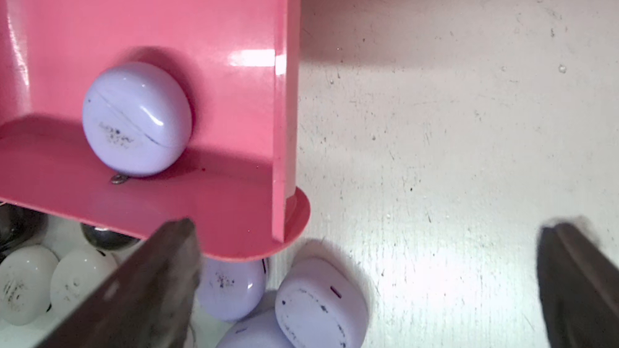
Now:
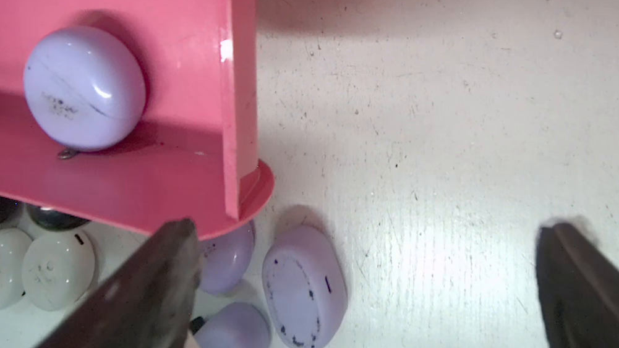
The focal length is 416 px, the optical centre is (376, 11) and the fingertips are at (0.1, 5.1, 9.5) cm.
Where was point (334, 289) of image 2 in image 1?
[351, 308]
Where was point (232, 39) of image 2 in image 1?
[280, 79]
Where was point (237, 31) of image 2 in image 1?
[287, 72]
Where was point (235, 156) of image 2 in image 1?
[281, 186]
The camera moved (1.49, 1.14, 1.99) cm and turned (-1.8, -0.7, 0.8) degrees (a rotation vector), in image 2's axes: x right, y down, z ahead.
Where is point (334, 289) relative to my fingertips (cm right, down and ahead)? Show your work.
In image 1: (351, 308)
Lens distortion: small
Corrected for the turn = (351, 308) rotated by (1.8, 0.7, -0.8) degrees = (361, 289)
Disparity in x = 361 − 334 = 27 px
Pixels from centre = 361 − 376 = -15 px
Depth = (focal length × move right − pixels from centre × move ahead) / disparity = (416 × 1.49 − (-15) × 1.99) / 27 = (619.84 − (-29.85)) / 27 = 649.69 / 27 = 24.1 cm
Right of the camera ≈ -2.4 cm
Down from the camera ≈ 15.1 cm
From the fingertips = (right, down, depth) − fingertips = (-2.4, 15.1, 24.1) − (0.1, 5.1, 9.5) = (-2.5, 10.0, 14.6) cm
Would closing now pinch that exact spot? no
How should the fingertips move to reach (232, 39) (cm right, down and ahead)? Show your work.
In image 1: (280, 79)
Lens distortion: small
Corrected for the turn = (280, 79) rotated by (1.8, 0.7, -0.8) degrees = (287, 67)
Disparity in x = 287 − 232 = 55 px
Pixels from centre = 287 − 376 = -89 px
Depth = (focal length × move right − pixels from centre × move ahead) / disparity = (416 × 1.49 − (-89) × 1.99) / 55 = (619.84 − (-177.11)) / 55 = 796.95 / 55 = 14.5 cm
Right of the camera = (x − centre x) × depth / focal length = (232 − 376) × 14.5 / 416 = -5.0 cm
Down from the camera = (y − centre y) × depth / focal length = (39 − 11) × 14.5 / 416 = 1.0 cm
From the fingertips = (right, down, depth) − fingertips = (-5.0, 1.0, 14.5) − (0.1, 5.1, 9.5) = (-5.1, -4.1, 5.0) cm
Would closing now pinch that exact spot? no
